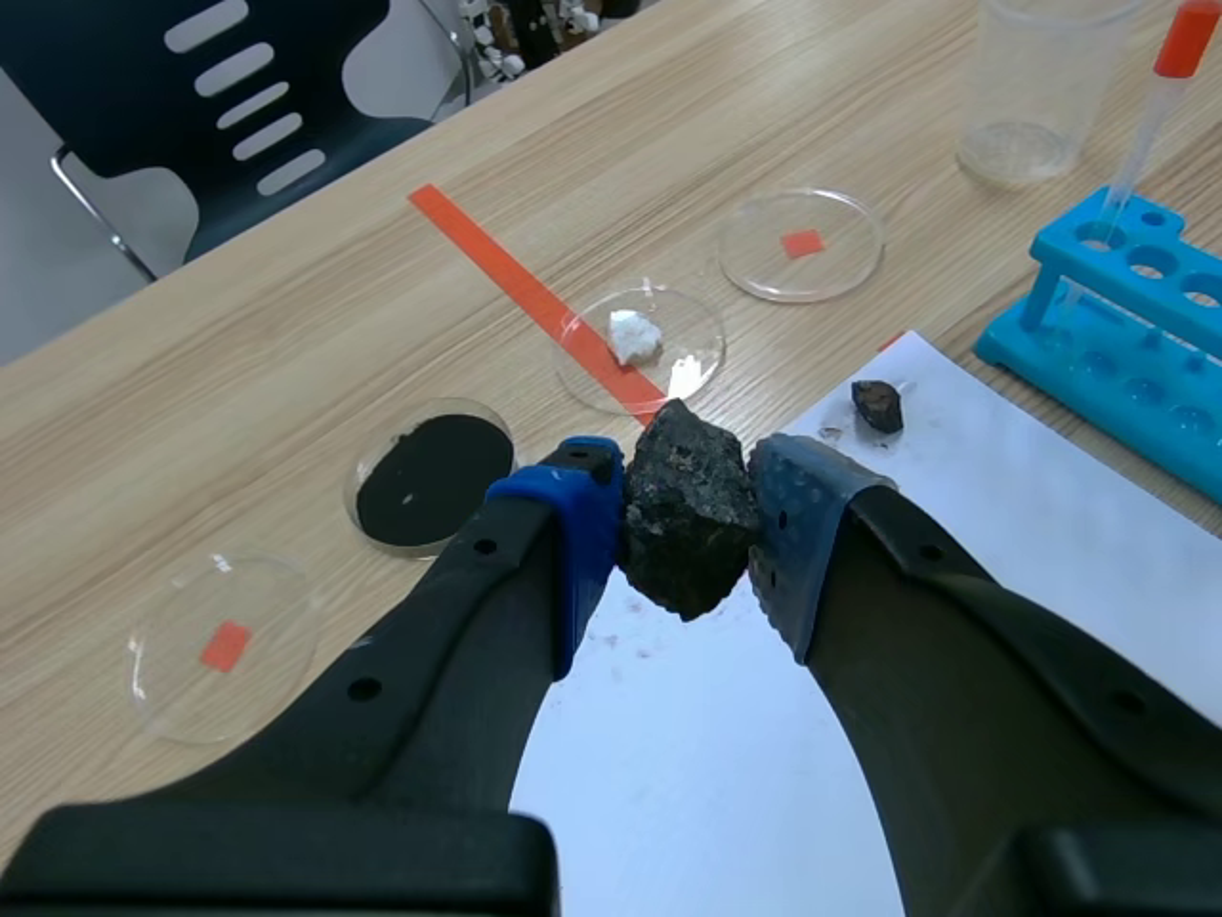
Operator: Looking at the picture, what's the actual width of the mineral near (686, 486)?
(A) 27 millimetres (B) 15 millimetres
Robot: A
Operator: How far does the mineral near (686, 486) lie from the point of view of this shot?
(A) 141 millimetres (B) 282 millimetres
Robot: A
